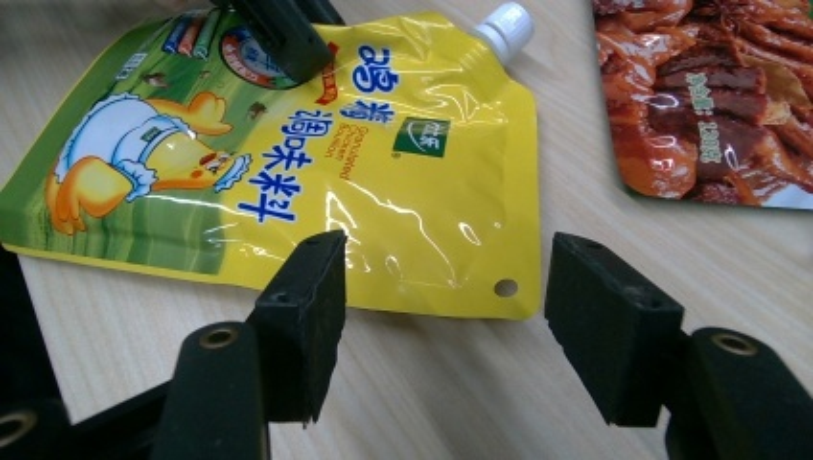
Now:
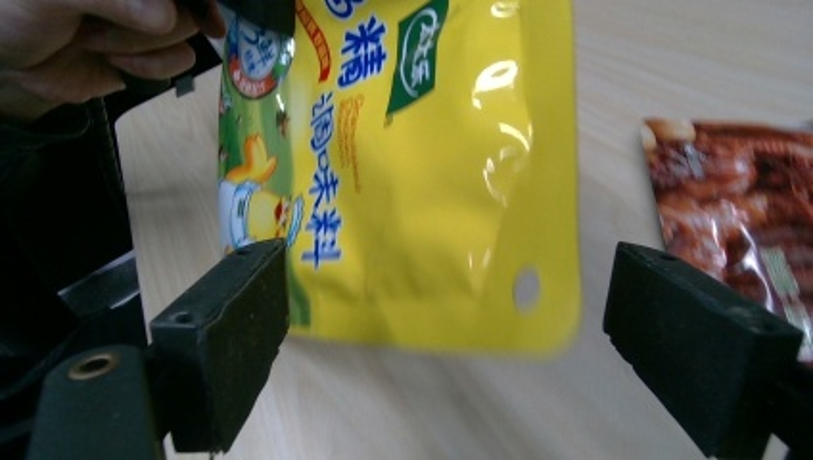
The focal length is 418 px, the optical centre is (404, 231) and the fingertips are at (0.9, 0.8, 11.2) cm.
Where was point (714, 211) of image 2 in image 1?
[648, 39]
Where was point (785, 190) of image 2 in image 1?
[715, 21]
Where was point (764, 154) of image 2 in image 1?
out of view
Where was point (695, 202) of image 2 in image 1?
[631, 31]
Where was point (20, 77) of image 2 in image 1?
out of view
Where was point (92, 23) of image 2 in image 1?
out of view
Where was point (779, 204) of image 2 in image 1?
[708, 32]
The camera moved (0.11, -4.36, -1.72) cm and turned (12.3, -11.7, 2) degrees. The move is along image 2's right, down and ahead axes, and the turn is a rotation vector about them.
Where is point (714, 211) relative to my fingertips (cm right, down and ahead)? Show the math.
Match in image 1: (648, 39)
Lens distortion: small
With the camera's turn undone = (648, 39) rotated by (-12.3, 11.7, -2) degrees = (747, 109)
Parallax in y = 109 - 211 = -102 px
Pixels from centre = 109 - 231 = -122 px
Depth = (focal length * move down - pixels from centre * move ahead) / parallax = (418 * (-4.36) - (-122) * (-1.72)) / (-102) = (-1822.48 - 209.84) / (-102) = -2032.32 / (-102) = 19.9 cm
Right of the camera ≈ 14.9 cm
Down from the camera ≈ -0.9 cm
From the fingertips = (right, down, depth) - fingertips = (14.9, -0.9, 19.9) - (0.9, 0.8, 11.2) = (14.0, -1.7, 8.7) cm
Between the fingers? no
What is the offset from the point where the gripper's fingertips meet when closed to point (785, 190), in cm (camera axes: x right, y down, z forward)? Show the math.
Match in image 1: (715, 21)
Lens distortion: small
With the camera's turn undone = (715, 21) rotated by (-12.3, 11.7, -2) degrees = (826, 83)
Parallax in y = 83 - 190 = -107 px
Pixels from centre = 83 - 231 = -148 px
Depth = (focal length * move down - pixels from centre * move ahead) / parallax = (418 * (-4.36) - (-148) * (-1.72)) / (-107) = (-1822.48 - 254.56) / (-107) = -2077.04 / (-107) = 19.4 cm
Right of the camera ≈ 17.9 cm
Down from the camera ≈ -1.9 cm
From the fingertips = (right, down, depth) - fingertips = (17.9, -1.9, 19.4) - (0.9, 0.8, 11.2) = (17.0, -2.7, 8.2) cm
Between the fingers? no
